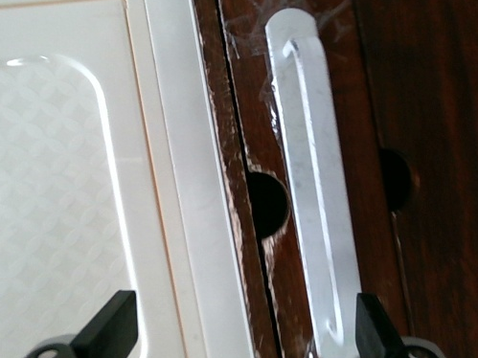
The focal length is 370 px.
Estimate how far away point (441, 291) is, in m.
0.23
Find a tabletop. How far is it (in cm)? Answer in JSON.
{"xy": [460, 116], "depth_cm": 23.4}
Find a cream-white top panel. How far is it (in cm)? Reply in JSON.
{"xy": [66, 166], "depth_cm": 21.9}
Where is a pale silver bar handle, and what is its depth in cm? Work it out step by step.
Position in the image: (312, 183)
Endpoints: (291, 191), (345, 183)
Apparent size = sqrt((345 - 291)^2 + (191 - 183)^2) = 55 px
Actual size ≈ 3.1 cm
Distance from the camera = focal length * actual size / apparent size = 370 * 3.1 / 55 = 20.9 cm
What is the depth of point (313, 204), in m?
0.21
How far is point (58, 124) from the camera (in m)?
0.22
